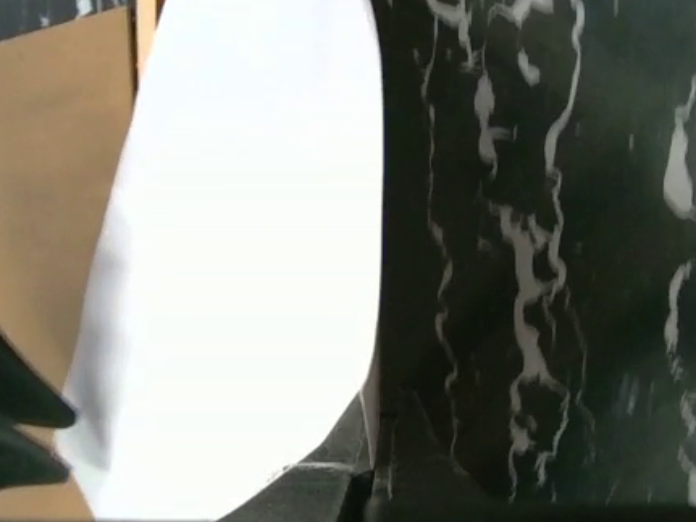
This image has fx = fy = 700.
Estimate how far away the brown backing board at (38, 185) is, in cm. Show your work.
Real size ≈ 20.9 cm
Edges: (15, 39), (68, 369)
Size in pixels = √((68 - 15)² + (369 - 39)²) = 334 px
Depth = focal length × real size / size in pixels = 700 × 20.9 / 334 = 43.8 cm
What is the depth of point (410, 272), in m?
0.280
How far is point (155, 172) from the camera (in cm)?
34.3
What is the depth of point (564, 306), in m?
0.243
